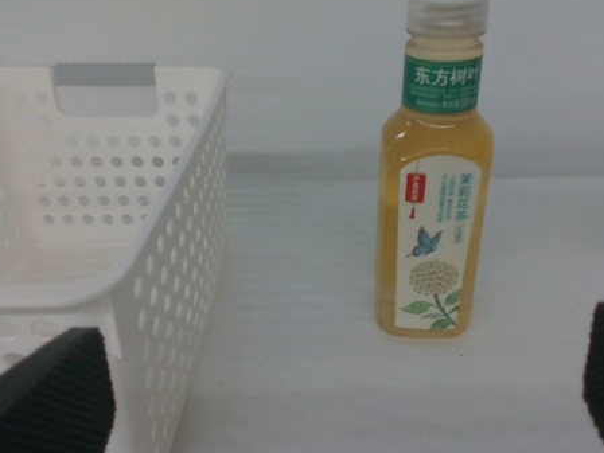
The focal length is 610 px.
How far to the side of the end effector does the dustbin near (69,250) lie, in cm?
19.9 cm to the left
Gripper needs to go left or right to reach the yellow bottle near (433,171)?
Right
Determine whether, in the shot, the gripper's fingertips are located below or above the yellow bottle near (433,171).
Below
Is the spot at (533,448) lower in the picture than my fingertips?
Yes
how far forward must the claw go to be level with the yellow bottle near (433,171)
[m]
0.201 m
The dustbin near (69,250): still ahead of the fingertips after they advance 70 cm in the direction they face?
No
